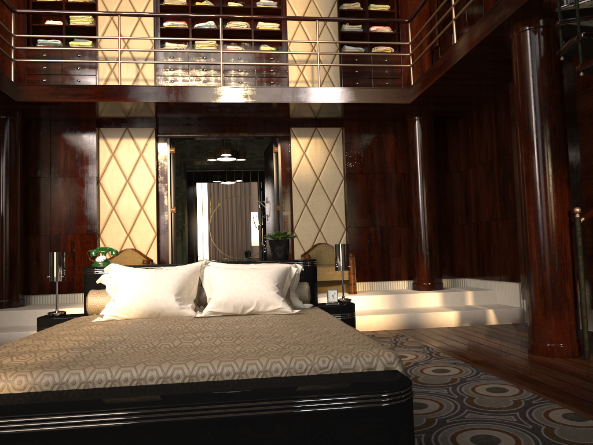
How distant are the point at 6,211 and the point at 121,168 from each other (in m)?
1.19

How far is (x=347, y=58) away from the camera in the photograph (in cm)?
603

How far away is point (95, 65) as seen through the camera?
223 inches

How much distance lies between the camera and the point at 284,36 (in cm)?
601

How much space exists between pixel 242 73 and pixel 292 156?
3.64 feet

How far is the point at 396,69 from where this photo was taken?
610 centimetres

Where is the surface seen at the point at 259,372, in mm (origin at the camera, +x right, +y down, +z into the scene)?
(-113, 453, 1548)

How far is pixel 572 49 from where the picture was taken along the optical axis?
292cm

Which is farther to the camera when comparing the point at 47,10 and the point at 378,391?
the point at 47,10

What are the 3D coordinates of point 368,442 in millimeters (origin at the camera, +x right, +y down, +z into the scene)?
(187, 570, 1331)

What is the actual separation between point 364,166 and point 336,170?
0.32m

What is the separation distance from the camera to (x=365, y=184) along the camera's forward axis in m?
5.79

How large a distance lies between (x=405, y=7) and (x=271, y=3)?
161cm

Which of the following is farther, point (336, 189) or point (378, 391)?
point (336, 189)

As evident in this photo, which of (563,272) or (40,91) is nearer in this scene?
(563,272)

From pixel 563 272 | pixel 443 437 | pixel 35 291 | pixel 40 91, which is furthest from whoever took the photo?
pixel 35 291

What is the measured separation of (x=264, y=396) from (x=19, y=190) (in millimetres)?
4644

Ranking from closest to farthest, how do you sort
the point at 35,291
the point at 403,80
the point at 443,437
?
the point at 443,437
the point at 35,291
the point at 403,80

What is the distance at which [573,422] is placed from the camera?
201cm

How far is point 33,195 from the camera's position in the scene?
535 centimetres

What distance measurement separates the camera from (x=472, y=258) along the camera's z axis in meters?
5.69

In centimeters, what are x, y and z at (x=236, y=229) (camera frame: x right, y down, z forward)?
(-89, 10, 759)

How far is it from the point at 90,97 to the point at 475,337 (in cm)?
404
